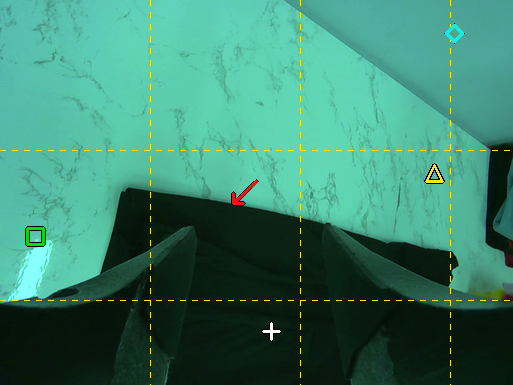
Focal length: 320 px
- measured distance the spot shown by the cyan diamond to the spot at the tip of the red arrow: 0.41 m
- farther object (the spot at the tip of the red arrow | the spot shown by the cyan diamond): The spot shown by the cyan diamond
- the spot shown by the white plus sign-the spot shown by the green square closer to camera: The spot shown by the green square
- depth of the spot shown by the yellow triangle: 0.60 m
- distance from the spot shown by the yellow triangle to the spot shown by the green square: 0.63 m
